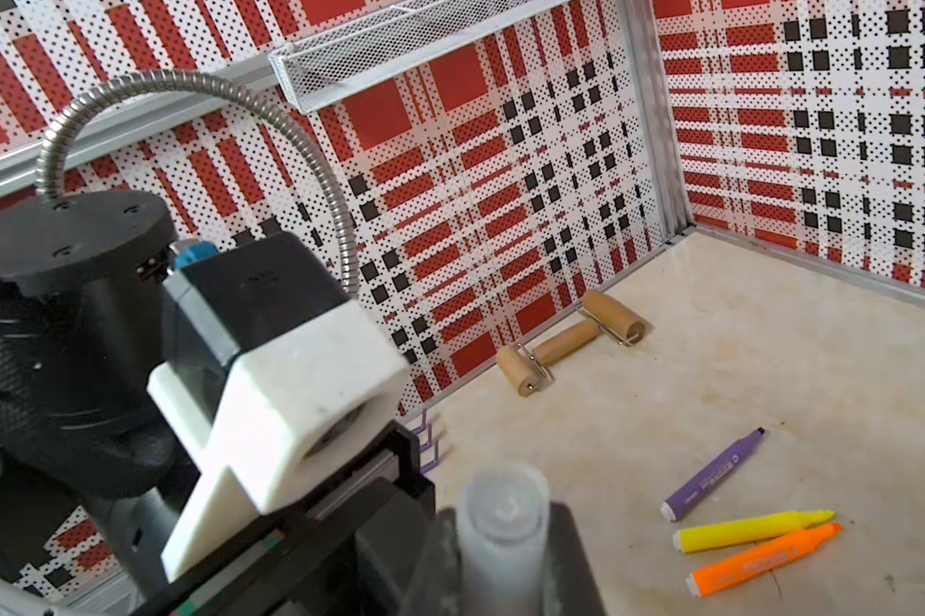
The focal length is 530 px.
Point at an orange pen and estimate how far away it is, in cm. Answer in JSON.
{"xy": [786, 549], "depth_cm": 39.9}
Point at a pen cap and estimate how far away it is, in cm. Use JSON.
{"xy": [506, 500], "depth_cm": 8.2}
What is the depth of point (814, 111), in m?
0.627
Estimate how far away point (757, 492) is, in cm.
45.2
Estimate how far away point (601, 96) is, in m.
0.787
